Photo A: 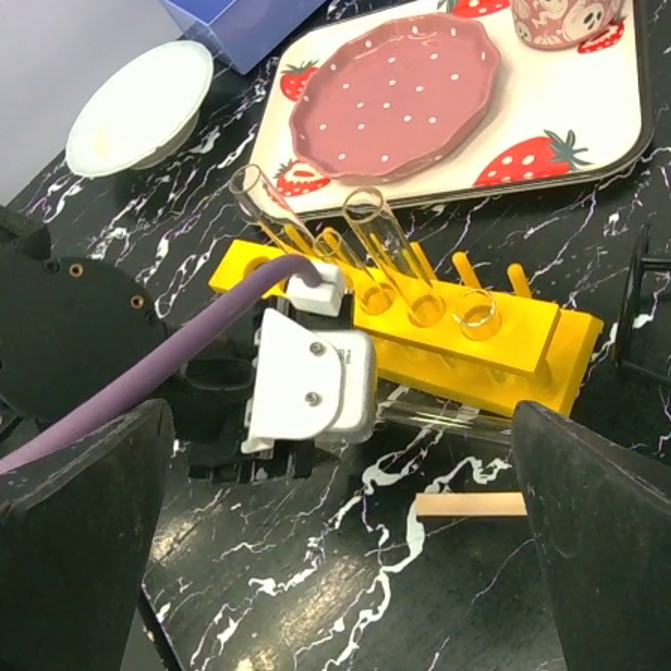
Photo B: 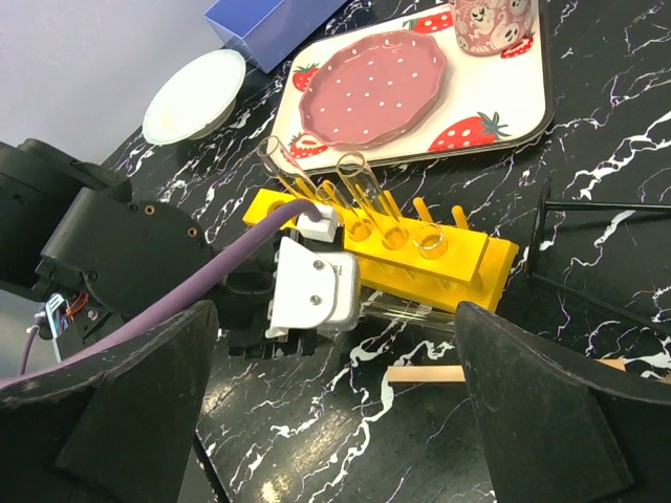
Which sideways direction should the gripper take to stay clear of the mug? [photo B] left
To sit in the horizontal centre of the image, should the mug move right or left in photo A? left
